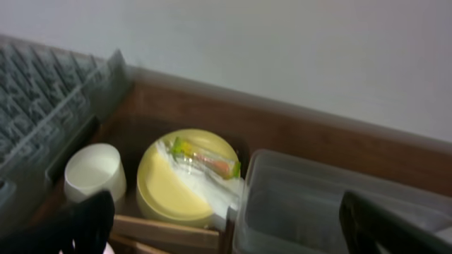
Would the gripper have to move left or right to meet the yellow plate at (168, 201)? left
Would the gripper have to move left or right to meet the cup at (94, 170)? left
